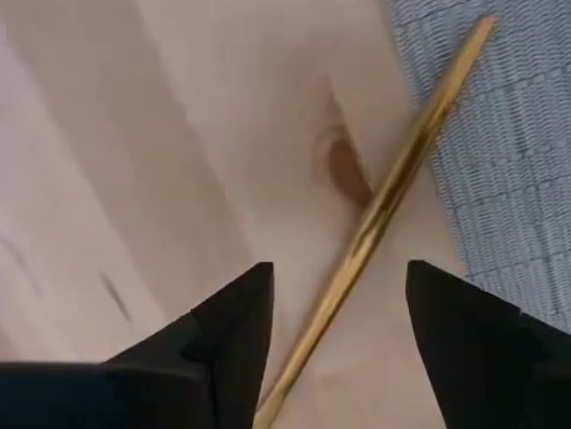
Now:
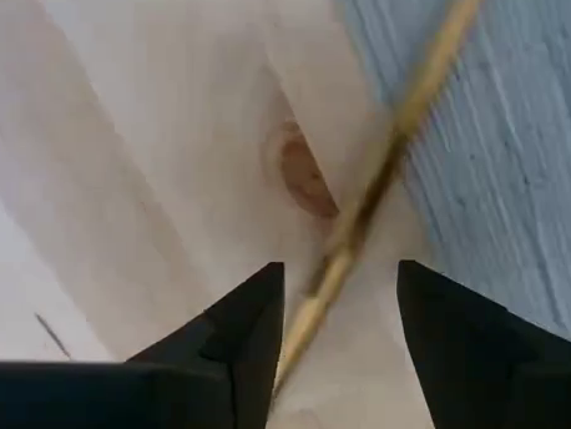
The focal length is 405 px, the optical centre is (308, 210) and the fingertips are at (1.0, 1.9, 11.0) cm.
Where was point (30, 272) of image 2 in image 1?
[104, 240]
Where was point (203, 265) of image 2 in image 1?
[253, 243]
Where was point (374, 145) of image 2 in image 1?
[406, 145]
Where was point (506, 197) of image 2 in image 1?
[518, 198]
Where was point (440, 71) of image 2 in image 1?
[464, 85]
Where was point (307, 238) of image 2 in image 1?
[344, 222]
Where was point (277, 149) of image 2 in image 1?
[326, 146]
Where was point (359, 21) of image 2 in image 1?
[404, 40]
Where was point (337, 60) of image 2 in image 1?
[381, 72]
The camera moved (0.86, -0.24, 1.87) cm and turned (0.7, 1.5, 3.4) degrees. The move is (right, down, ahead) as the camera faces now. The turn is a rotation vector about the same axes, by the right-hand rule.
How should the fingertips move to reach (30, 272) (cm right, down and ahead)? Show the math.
Match in image 1: (104, 240)
Lens distortion: small
With the camera's turn undone = (104, 240) rotated by (-0.7, -1.5, -3.4) degrees = (93, 258)
Parallax in x = 93 - 30 = 63 px
Pixels from centre = 93 - 308 = -215 px
Depth = (focal length * move right - pixels from centre * move ahead) / parallax = (405 * 0.86 - (-215) * 1.87) / 63 = (348.3 - (-402.05)) / 63 = 750.35 / 63 = 11.9 cm
Right of the camera = (x - centre x) * depth / focal length = (30 - 308) * 11.9 / 405 = -8.2 cm
Down from the camera = (y - centre y) * depth / focal length = (272 - 210) * 11.9 / 405 = 1.8 cm
From the fingertips = (right, down, depth) - fingertips = (-8.2, 1.8, 11.9) - (1.0, 1.9, 11.0) = (-9.2, -0.1, 0.9) cm
Between the fingers? no
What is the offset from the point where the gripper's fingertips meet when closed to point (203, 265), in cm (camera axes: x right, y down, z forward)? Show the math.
Match in image 1: (253, 243)
Lens distortion: small
With the camera's turn undone = (253, 243) rotated by (-0.7, -1.5, -3.4) degrees = (244, 252)
Parallax in x = 244 - 203 = 41 px
Pixels from centre = 244 - 308 = -64 px
Depth = (focal length * move right - pixels from centre * move ahead) / parallax = (405 * 0.86 - (-64) * 1.87) / 41 = (348.3 - (-119.68)) / 41 = 467.98 / 41 = 11.4 cm
Right of the camera = (x - centre x) * depth / focal length = (203 - 308) * 11.4 / 405 = -3.0 cm
Down from the camera = (y - centre y) * depth / focal length = (265 - 210) * 11.4 / 405 = 1.5 cm
From the fingertips = (right, down, depth) - fingertips = (-3.0, 1.5, 11.4) - (1.0, 1.9, 11.0) = (-4.0, -0.4, 0.4) cm
Between the fingers? maybe
